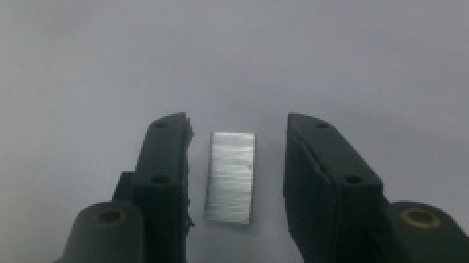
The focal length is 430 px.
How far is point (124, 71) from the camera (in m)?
0.13
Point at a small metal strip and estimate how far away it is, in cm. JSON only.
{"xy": [230, 177], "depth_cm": 11.4}
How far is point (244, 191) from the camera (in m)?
0.11
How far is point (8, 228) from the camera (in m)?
0.13
